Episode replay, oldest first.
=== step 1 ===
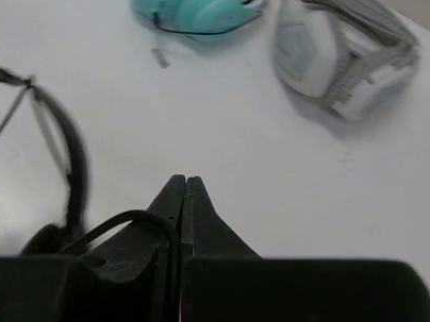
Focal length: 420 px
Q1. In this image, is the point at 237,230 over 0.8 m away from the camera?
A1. no

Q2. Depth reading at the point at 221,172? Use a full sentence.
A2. The z-distance from the camera to the point at 221,172 is 0.467 m.

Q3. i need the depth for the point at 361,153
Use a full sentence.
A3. The camera sees the point at 361,153 at a depth of 0.524 m.

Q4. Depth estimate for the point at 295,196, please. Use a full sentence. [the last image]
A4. Looking through the camera, the point at 295,196 is about 0.480 m away.

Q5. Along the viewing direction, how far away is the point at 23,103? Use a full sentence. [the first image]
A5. The point at 23,103 appears at a camera distance of 0.438 m.

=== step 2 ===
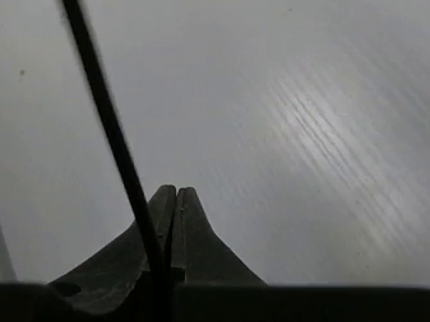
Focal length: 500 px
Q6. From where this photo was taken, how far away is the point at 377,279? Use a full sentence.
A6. Measured from the camera, the point at 377,279 is 0.183 m away.

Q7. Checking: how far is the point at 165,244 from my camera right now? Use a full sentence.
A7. From the look of it, the point at 165,244 is 0.099 m from the camera.

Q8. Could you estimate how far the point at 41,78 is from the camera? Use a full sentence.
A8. The distance between the lens and the point at 41,78 is 0.287 m.

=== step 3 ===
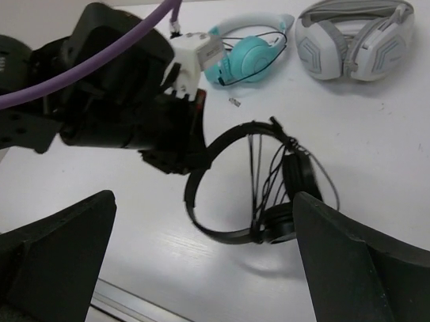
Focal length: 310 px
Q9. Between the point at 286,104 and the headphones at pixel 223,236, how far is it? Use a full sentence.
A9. The Euclidean distance from the headphones at pixel 223,236 to the point at 286,104 measures 0.306 m.

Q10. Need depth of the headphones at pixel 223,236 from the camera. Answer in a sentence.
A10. The distance between the camera and the headphones at pixel 223,236 comes out to 0.358 m.

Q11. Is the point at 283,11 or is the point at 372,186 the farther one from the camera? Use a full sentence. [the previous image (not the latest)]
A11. Comparing the point at 372,186 and the point at 283,11, the more distant object is the point at 283,11.

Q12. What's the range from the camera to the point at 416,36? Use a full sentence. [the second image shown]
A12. The camera is separated from the point at 416,36 by 0.207 m.

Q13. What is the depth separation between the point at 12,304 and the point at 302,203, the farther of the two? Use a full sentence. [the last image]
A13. The point at 302,203 is more remote from the camera than the point at 12,304 by 0.060 m.

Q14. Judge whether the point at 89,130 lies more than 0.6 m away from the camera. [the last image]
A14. no

